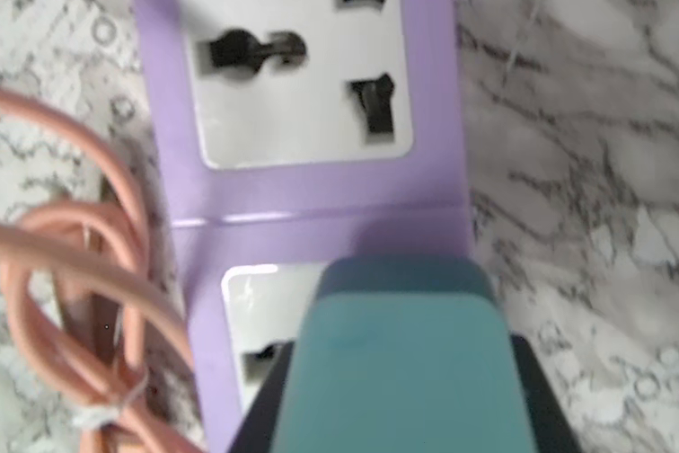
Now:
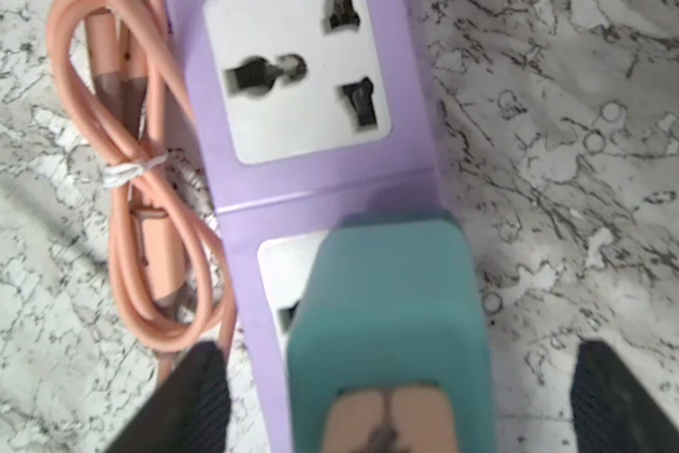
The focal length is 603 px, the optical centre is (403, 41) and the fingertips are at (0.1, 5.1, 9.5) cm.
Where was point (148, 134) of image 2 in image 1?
[125, 355]
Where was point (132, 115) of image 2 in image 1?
[104, 329]
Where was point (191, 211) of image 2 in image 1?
[172, 434]
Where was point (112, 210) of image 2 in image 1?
[82, 445]
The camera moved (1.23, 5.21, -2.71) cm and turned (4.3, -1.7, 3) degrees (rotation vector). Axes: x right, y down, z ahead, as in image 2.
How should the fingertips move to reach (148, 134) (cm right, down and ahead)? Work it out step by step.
In image 1: (125, 355)
Lens distortion: small
Corrected for the turn = (125, 355) rotated by (-4.3, 1.7, -3) degrees = (153, 425)
Shift in y = 425 - 134 = 291 px
Pixels from centre = 425 - 41 = 384 px
Depth = (focal length * move down - pixels from centre * move ahead) / shift = (603 * 5.21 - 384 * (-2.71)) / 291 = (3141.63 - (-1040.64)) / 291 = 4182.27 / 291 = 14.4 cm
Right of the camera = (x - centre x) * depth / focal length = (148 - 403) * 14.4 / 603 = -6.1 cm
Down from the camera = (y - centre y) * depth / focal length = (134 - 41) * 14.4 / 603 = 2.2 cm
From the fingertips = (right, down, depth) - fingertips = (-6.1, 2.2, 14.4) - (0.1, 5.1, 9.5) = (-6.2, -2.9, 4.9) cm
Would closing now pinch that exact spot? no
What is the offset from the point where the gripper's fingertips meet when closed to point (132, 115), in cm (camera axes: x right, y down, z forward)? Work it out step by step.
In image 1: (104, 329)
Lens distortion: small
Corrected for the turn = (104, 329) rotated by (-4.3, 1.7, -3) degrees = (131, 398)
Shift in y = 398 - 115 = 283 px
Pixels from centre = 398 - 41 = 357 px
Depth = (focal length * move down - pixels from centre * move ahead) / shift = (603 * 5.21 - 357 * (-2.71)) / 283 = (3141.63 - (-967.47)) / 283 = 4109.1 / 283 = 14.5 cm
Right of the camera = (x - centre x) * depth / focal length = (132 - 403) * 14.5 / 603 = -6.5 cm
Down from the camera = (y - centre y) * depth / focal length = (115 - 41) * 14.5 / 603 = 1.8 cm
From the fingertips = (right, down, depth) - fingertips = (-6.5, 1.8, 14.5) - (0.1, 5.1, 9.5) = (-6.6, -3.3, 5.0) cm
Would closing now pinch that exact spot? no
